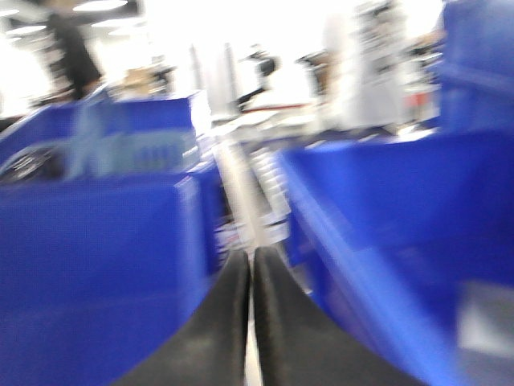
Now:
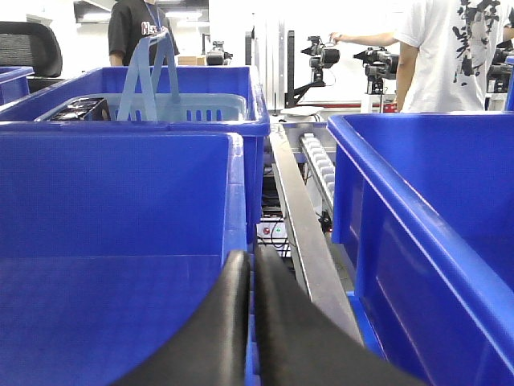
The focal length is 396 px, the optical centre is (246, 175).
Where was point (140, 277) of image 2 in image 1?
[111, 323]
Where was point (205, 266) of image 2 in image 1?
[172, 304]
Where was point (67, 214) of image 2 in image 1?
[33, 273]
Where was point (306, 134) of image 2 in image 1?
[256, 151]
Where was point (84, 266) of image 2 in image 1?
[56, 320]
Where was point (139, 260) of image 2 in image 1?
[109, 307]
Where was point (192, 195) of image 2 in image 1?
[153, 240]
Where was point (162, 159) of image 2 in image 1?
[121, 212]
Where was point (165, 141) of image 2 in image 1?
[122, 195]
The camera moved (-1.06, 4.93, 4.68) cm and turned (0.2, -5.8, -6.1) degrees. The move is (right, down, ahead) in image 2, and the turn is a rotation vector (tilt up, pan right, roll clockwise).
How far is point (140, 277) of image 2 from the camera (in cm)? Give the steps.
Match in image 1: (111, 323)
Lens distortion: small
Corrected for the turn = (111, 323) rotated by (-0.2, 5.8, 6.1) degrees = (140, 307)
Shift in y = 307 - 277 = 30 px
Pixels from centre = 307 - 175 = 132 px
Depth = (focal length · move down - pixels from centre · move ahead) / shift = (396 · 4.93 - 132 · 4.68) / 30 = (1952.28 - 617.76) / 30 = 1334.52 / 30 = 44.5 cm
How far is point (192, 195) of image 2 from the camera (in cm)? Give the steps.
Match in image 1: (153, 240)
Lens distortion: small
Corrected for the turn = (153, 240) rotated by (-0.2, 5.8, 6.1) degrees = (188, 232)
Shift in y = 232 - 195 = 37 px
Pixels from centre = 232 - 175 = 57 px
Depth = (focal length · move down - pixels from centre · move ahead) / shift = (396 · 4.93 - 57 · 4.68) / 37 = (1952.28 - 266.76) / 37 = 1685.52 / 37 = 45.6 cm
